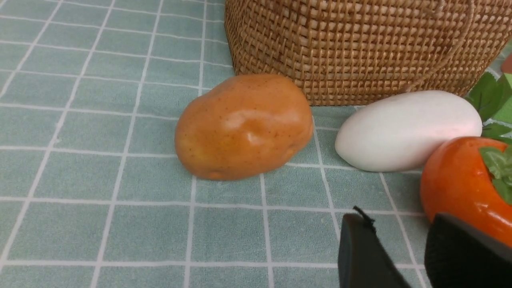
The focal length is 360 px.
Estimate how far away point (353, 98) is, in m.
0.326
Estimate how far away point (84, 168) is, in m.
0.238
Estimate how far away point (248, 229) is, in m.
0.229
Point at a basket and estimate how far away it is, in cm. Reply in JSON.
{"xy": [360, 44], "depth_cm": 28.4}
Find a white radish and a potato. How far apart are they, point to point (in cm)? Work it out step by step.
White radish: at (408, 130), depth: about 26.0 cm
Potato: at (244, 126), depth: about 21.6 cm
Difference in the image plane: about 11.6 cm
Depth difference = 26.0 - 21.6 = 4.4 cm
Distance = sqrt(difference in the image plane^2 + depth difference^2) = sqrt(11.6^2 + 4.4^2) = 12.4 cm
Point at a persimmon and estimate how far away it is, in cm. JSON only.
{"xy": [464, 180], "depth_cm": 21.3}
